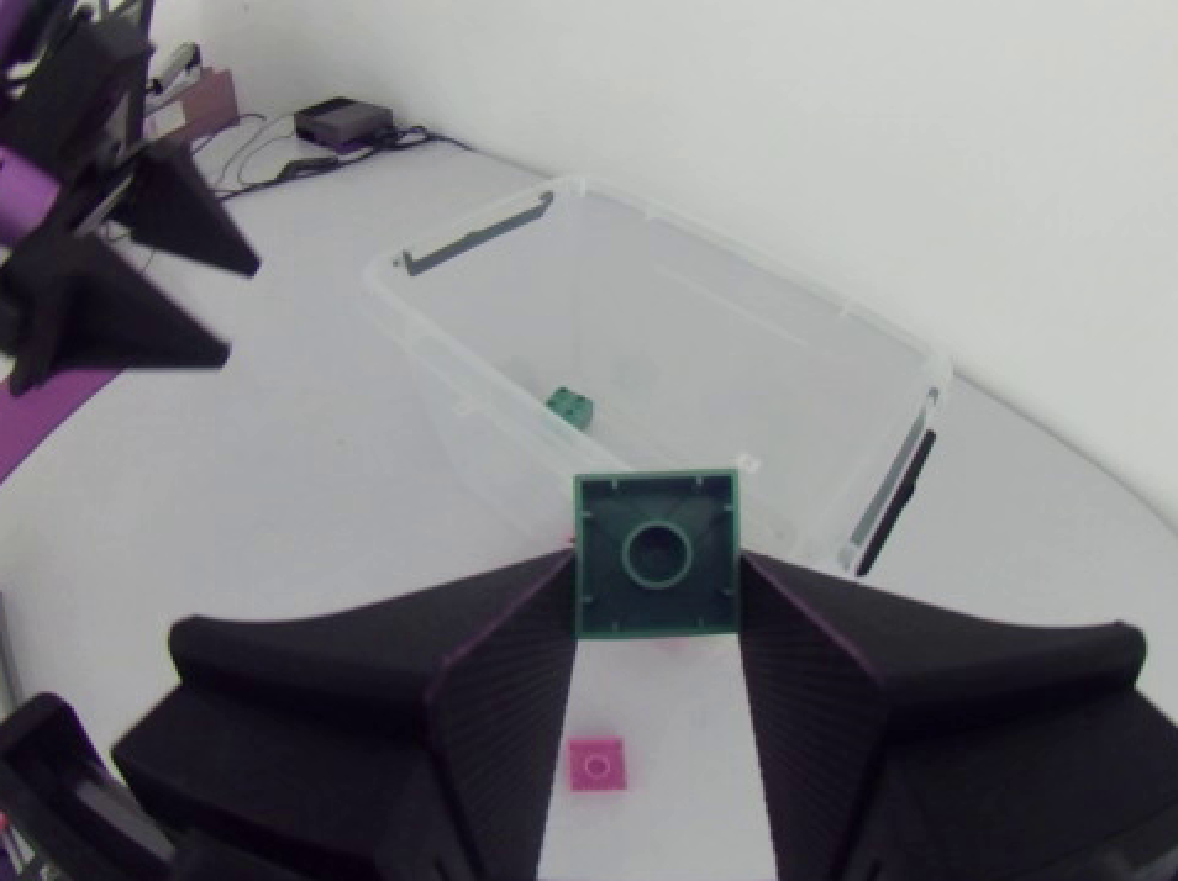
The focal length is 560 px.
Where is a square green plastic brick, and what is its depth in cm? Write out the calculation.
Position in the image: (653, 517)
Endpoints: (655, 475), (658, 635)
Size in the image = √((658 - 655)² + (635 - 475)²) = 160 px
Real size ≈ 3.2 cm
Depth = focal length · real size / size in the image = 560 · 3.2 / 160 = 11.2 cm
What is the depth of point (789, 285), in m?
0.323
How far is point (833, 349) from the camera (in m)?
0.328
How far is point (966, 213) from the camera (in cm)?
46.1
